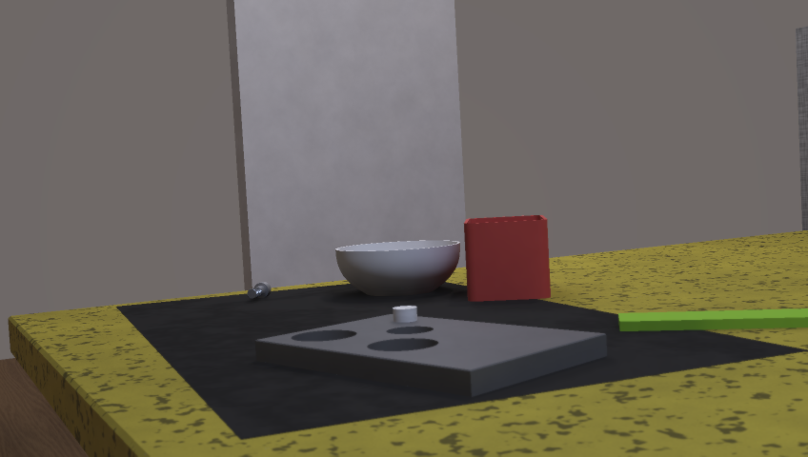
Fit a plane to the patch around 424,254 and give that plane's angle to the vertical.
approx. 3°
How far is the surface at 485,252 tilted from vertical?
approx. 0°
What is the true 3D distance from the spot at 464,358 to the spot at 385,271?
approx. 12 inches
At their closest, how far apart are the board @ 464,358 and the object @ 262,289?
approx. 8 inches
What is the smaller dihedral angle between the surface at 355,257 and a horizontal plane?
approx. 87°
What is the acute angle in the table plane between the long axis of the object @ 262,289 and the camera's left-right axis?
approx. 79°
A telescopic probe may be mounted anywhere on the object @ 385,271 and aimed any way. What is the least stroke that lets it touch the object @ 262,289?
approx. 2 inches
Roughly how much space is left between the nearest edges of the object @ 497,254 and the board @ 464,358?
approx. 5 inches
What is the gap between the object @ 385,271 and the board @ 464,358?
approx. 6 inches
